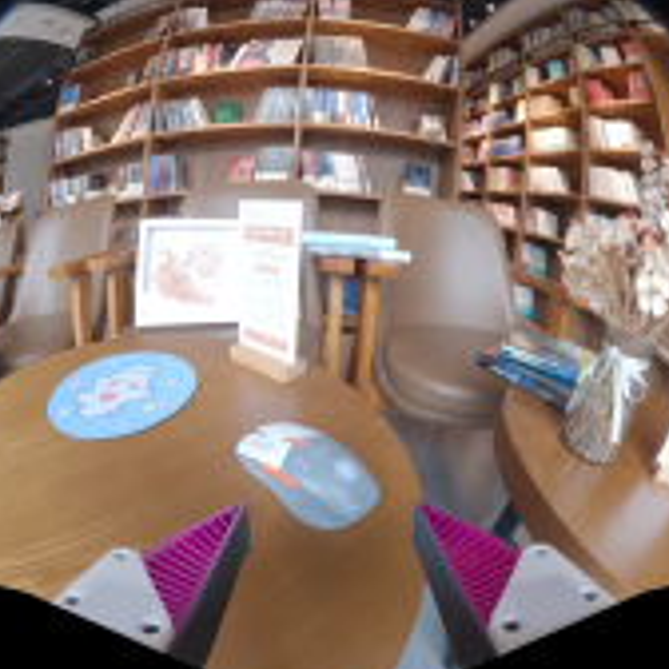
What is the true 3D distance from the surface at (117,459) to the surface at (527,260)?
About 296.5 cm.
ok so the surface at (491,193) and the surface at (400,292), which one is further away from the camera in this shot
The surface at (491,193).
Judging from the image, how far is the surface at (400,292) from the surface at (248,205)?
About 68.5 cm.
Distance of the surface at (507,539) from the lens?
About 60.7 cm.
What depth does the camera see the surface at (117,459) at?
About 25.8 cm.
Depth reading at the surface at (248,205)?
About 40.1 cm.
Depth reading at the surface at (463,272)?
About 104.5 cm.
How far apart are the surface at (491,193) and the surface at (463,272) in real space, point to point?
About 259.9 cm.
